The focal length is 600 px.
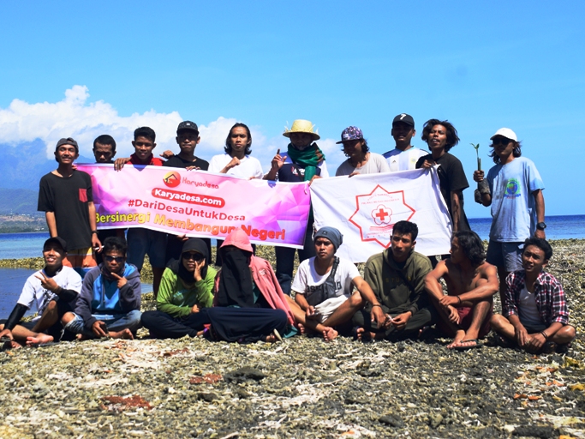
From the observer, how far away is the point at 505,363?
5.99 m

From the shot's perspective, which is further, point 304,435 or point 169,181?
point 169,181

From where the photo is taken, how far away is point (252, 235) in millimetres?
8652

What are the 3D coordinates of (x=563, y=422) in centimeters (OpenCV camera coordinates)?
(200, 150, 443)

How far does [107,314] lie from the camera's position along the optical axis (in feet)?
23.2

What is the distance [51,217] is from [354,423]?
15.9ft

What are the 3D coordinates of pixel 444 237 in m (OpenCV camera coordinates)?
(2.16, 0.25, 8.48)

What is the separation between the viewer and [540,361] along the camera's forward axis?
608 cm

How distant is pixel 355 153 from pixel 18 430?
18.0ft

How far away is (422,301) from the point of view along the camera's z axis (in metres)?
7.05

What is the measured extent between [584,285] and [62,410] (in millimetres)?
9421

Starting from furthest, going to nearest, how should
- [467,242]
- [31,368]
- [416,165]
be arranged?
[416,165] > [467,242] > [31,368]

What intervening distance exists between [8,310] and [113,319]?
7315 mm

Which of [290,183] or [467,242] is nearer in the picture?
[467,242]

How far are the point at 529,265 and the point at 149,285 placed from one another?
11986 mm

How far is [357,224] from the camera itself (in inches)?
343

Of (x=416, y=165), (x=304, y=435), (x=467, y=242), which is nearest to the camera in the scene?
(x=304, y=435)

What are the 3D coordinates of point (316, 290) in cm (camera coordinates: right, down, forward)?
(29, 85, 720)

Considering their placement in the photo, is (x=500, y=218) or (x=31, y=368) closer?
(x=31, y=368)

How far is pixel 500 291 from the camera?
7141mm

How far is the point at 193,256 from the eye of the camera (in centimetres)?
706

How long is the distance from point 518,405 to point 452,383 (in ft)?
2.14

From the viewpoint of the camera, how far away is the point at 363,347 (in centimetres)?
655
